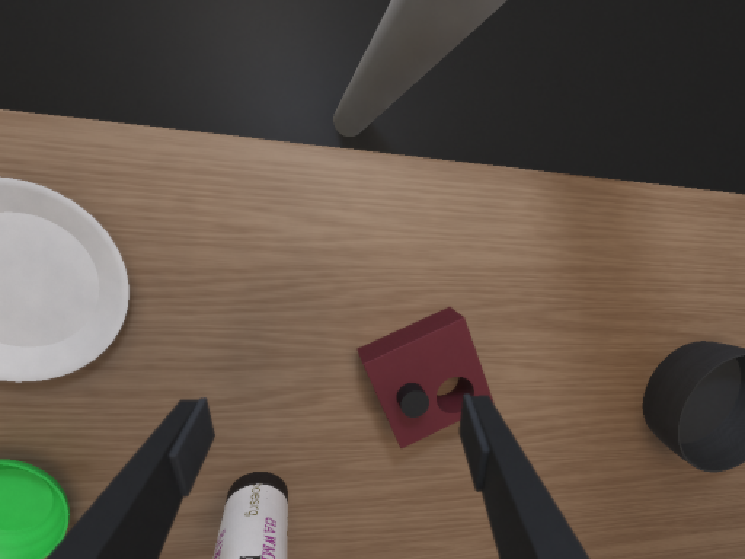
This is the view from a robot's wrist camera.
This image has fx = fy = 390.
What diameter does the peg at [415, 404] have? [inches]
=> 0.9 in
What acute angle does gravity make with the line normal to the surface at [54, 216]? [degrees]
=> 23°
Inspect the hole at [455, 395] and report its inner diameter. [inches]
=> 1.2 in
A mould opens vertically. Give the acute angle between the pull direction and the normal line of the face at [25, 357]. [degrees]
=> 24°
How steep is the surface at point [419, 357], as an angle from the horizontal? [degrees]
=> 0°
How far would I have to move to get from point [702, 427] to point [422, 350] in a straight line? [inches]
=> 13.1 in
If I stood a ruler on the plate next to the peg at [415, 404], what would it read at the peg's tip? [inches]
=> 0.5 in
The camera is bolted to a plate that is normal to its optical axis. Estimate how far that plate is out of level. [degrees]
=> 17°
